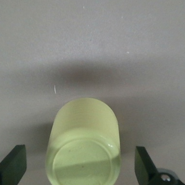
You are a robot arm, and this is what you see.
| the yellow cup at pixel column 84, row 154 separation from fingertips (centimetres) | 3.3 |
